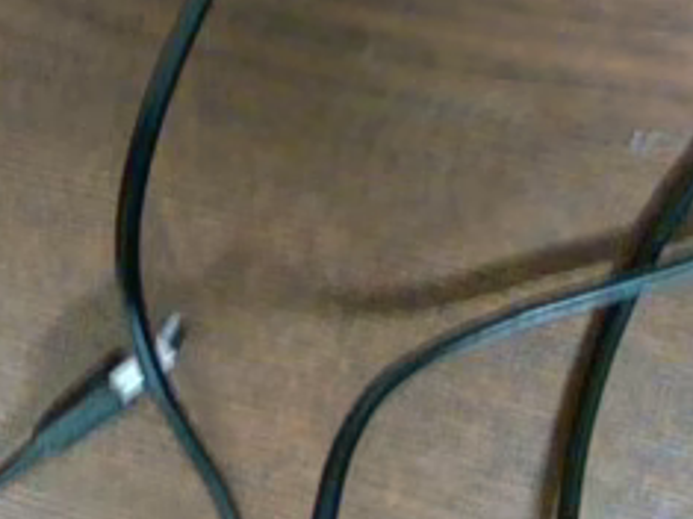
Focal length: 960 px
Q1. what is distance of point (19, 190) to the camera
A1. roughly 171 mm

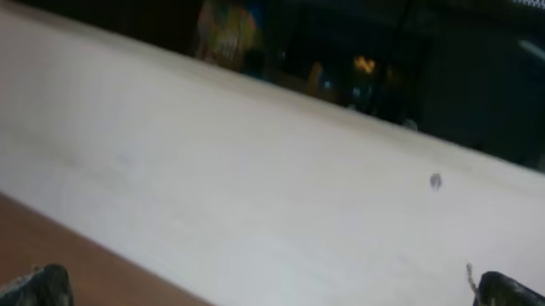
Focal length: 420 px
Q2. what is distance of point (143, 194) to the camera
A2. roughly 779 mm

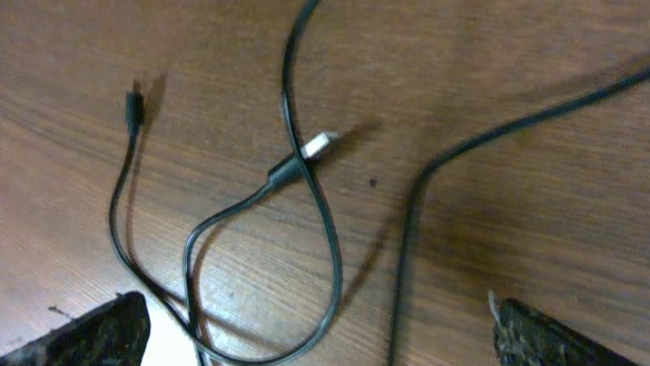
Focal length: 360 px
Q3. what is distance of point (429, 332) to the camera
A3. roughly 123 mm

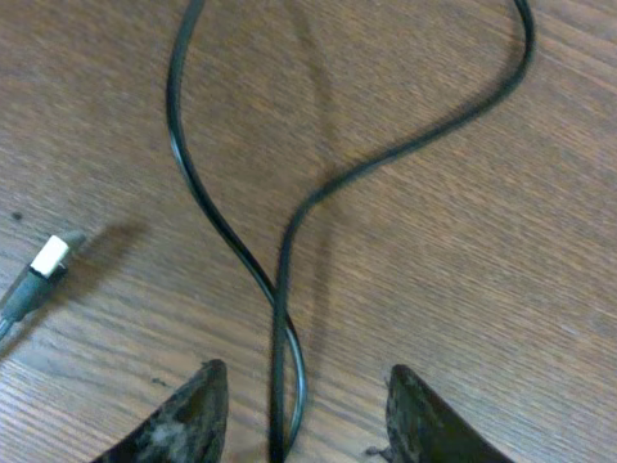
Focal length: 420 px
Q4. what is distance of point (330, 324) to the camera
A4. roughly 137 mm

